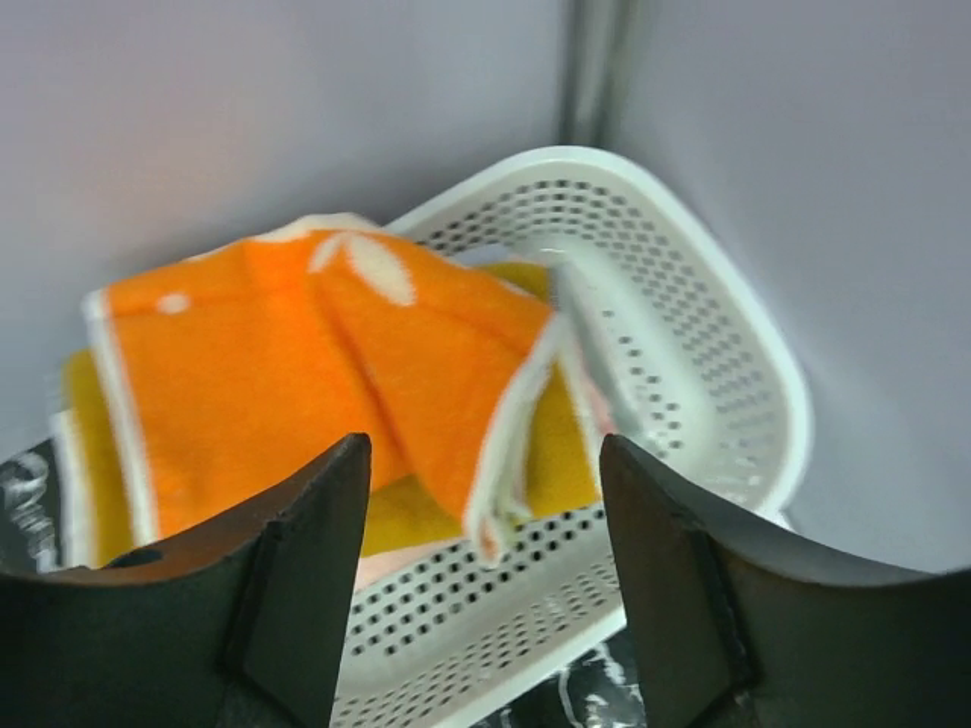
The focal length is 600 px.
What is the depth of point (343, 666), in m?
0.362
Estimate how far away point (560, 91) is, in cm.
33.8
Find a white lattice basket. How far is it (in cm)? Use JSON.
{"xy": [449, 637], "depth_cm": 36.1}
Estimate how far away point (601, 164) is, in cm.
33.3
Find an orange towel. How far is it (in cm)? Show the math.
Pixel: (305, 334)
Edge pixels: (99, 372), (537, 398)
Span in pixels = √((537 - 99)² + (398 - 372)²) = 439 px
Real span ≈ 18.6 cm
Distance = focal length · real span / span in pixels = 600 · 18.6 / 439 = 25.4 cm
